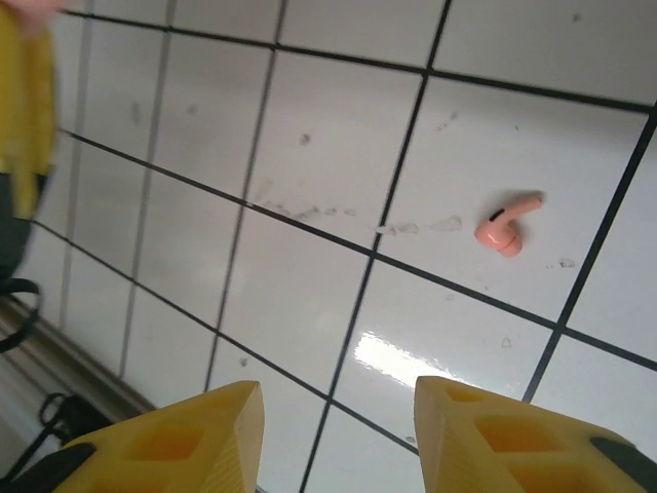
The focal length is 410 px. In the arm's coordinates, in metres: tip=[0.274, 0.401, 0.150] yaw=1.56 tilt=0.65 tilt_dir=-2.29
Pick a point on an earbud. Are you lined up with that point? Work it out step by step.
Earbud: pixel (494, 233)
Spot straight below the gripper: (465, 301)
Error right in the image ≈ 0.015 m
Error up in the image ≈ 0.035 m
Image right, in the arm's axes = (cos(yaw), sin(yaw)) = (cos(1.56), sin(1.56)) = (0.011, 1.000)
Image up, in the arm's axes = (-sin(yaw), cos(yaw)) = (-1.000, 0.011)
Move = error right * image right + error up * image up = 0.015 * (0.011, 1.000) + 0.035 * (-1.000, 0.011) = (-0.035, 0.015) m
Target = tip + move = (0.274, 0.401) + (-0.035, 0.015) = (0.239, 0.416) m
Length of the move = sqrt((-0.035)^2 + 0.015^2) = 0.038 m
Lined up (within 0.02 m)? 0.038 >= 0.02, so no
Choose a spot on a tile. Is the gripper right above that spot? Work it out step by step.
Tile: pixel (487, 146)
Spot straight below the gripper: (465, 301)
Error right in the image ≈ 0.011 m
Error up in the image ≈ 0.078 m
Image right, in the arm's axes = (cos(yaw), sin(yaw)) = (cos(1.56), sin(1.56)) = (0.011, 1.000)
Image up, in the arm's axes = (-sin(yaw), cos(yaw)) = (-1.000, 0.011)
Move = error right * image right + error up * image up = 0.011 * (0.011, 1.000) + 0.078 * (-1.000, 0.011) = (-0.078, 0.012) m
Target = tip + move = (0.274, 0.401) + (-0.078, 0.012) = (0.196, 0.413) m
Length of the move = sqrt((-0.078)^2 + 0.012^2) = 0.079 m
Lined up (within 0.02 m)? 0.079 >= 0.02, so no
